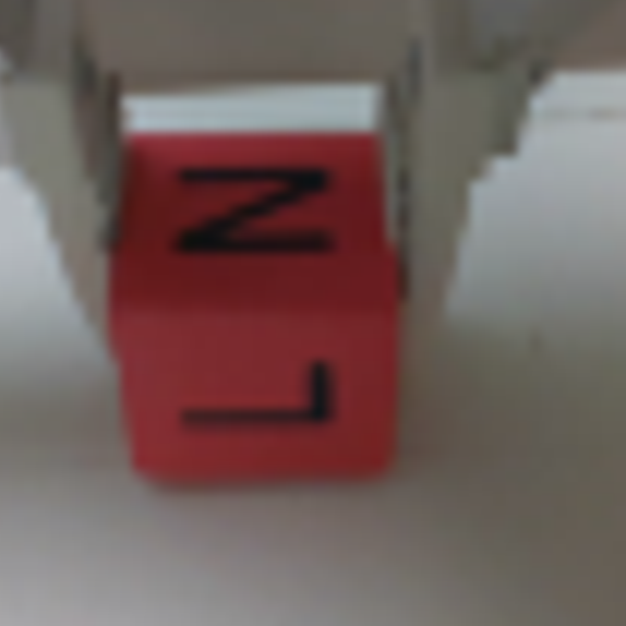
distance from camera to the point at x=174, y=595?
The camera is 16.0 centimeters from the point at x=174, y=595.

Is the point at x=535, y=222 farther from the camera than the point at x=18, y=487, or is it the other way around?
I'd go with the point at x=535, y=222.

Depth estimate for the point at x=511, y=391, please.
Depth: 17.9 centimeters.

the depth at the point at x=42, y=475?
Maybe 17.2 centimeters.

